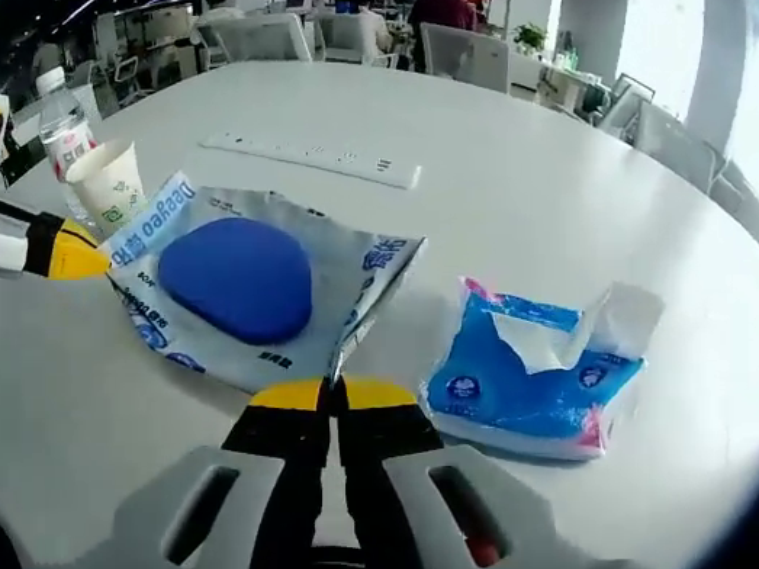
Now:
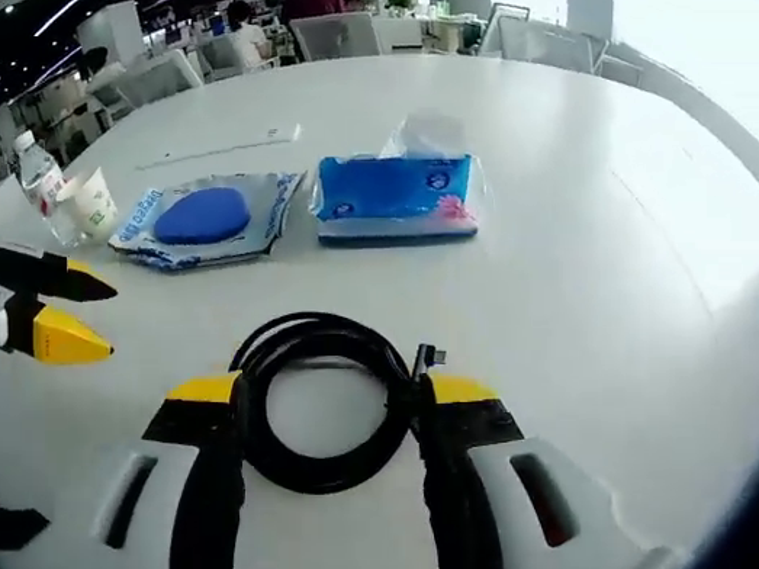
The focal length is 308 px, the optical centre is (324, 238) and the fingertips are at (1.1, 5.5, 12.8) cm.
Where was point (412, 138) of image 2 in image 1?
[601, 319]
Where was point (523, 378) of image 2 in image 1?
out of view
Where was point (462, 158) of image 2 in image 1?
[633, 360]
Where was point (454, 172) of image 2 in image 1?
[616, 372]
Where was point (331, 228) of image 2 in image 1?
[439, 421]
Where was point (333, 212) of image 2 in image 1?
[449, 387]
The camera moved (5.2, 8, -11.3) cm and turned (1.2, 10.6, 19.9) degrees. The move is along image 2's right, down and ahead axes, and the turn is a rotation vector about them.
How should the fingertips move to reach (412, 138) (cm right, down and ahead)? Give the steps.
Match in image 1: (601, 319)
Lens distortion: too large to triangulate
Depth ≈ 24.1 cm
Right of the camera ≈ 7.4 cm
Down from the camera ≈ -8.4 cm
Offset = (right, down, depth) - fingertips = (7.4, -8.4, 24.1) - (1.1, 5.5, 12.8) = (6.3, -13.9, 11.3) cm
If I closed now, would that point be between the fingertips? no
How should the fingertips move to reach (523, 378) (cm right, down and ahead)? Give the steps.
Match in image 1: out of view, so can't triangulate
Depth ≈ 15.6 cm
Right of the camera ≈ 13.1 cm
Down from the camera ≈ 9.2 cm
Offset = (right, down, depth) - fingertips = (13.1, 9.2, 15.6) - (1.1, 5.5, 12.8) = (12.0, 3.7, 2.8) cm
If I closed now, would that point be between the fingertips? no
